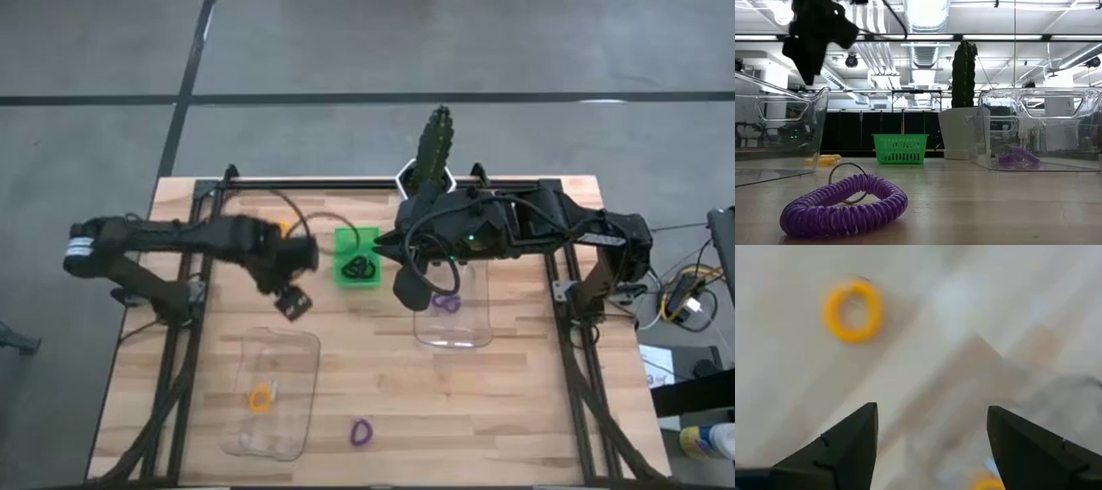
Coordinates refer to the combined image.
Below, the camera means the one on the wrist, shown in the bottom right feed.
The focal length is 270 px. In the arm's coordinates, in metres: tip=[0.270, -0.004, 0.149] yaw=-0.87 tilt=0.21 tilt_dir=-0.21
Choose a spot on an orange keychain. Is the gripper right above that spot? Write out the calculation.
Orange keychain: pixel (852, 310)
Where the gripper would land: (894, 352)
Error right in the image ≈ -0.040 m
Error up in the image ≈ 0.041 m
Image right, in the arm's axes = (cos(yaw), sin(yaw)) = (cos(-0.87), sin(-0.87)) = (0.645, -0.764)
Image up, in the arm's axes = (-sin(yaw), cos(yaw)) = (0.764, 0.645)
Move = error right × image right + error up × image up = -0.040 × (0.645, -0.764) + 0.041 × (0.764, 0.645) = (0.006, 0.057) m
New position = tip + move = (0.270, -0.004) + (0.006, 0.057) = (0.276, 0.053) m
Distance to move = √(0.006² + 0.057²) = 0.057 m
Lined up (within 0.02 m)? 0.057 ≥ 0.02, so no
